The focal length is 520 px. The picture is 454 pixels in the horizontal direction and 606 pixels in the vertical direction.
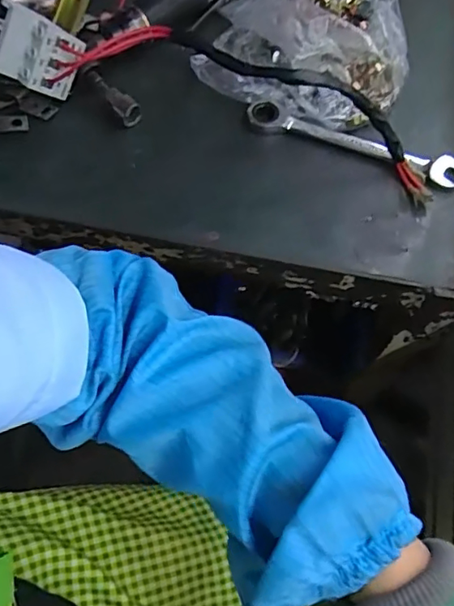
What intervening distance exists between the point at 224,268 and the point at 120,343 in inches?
7.38

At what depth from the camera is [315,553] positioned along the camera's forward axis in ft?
0.689

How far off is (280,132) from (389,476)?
0.345 m

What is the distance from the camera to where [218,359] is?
0.873 ft

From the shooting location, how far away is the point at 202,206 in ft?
1.485

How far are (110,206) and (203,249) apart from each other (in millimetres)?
100

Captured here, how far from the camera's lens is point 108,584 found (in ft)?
1.368

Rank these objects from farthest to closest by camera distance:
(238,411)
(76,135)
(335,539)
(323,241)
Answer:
(76,135), (323,241), (238,411), (335,539)

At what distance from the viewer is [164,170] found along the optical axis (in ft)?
1.561

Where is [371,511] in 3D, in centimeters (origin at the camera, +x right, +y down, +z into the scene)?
(5.9, 8.5, 21.1)

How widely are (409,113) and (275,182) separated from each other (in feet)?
0.509

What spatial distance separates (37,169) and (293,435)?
36.2cm

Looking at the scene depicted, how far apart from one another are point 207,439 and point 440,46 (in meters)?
0.491

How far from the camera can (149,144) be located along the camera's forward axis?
0.491m

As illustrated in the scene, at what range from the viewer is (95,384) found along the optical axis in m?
0.263

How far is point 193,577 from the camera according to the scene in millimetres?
459

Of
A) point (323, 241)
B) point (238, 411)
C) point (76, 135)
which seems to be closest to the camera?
point (238, 411)

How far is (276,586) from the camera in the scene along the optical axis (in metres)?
0.215

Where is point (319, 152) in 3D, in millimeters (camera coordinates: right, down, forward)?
(85, -137, 481)

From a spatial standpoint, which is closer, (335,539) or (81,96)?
(335,539)

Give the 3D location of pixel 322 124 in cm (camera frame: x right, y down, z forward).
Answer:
(8.7, -16.3, 48.3)

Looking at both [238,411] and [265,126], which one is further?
[265,126]

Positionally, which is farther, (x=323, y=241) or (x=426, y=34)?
(x=426, y=34)
